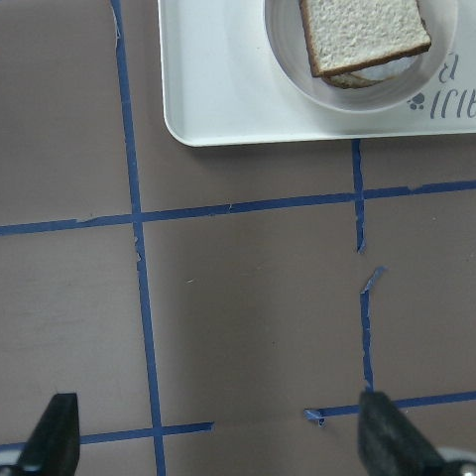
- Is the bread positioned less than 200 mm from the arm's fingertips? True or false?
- False.
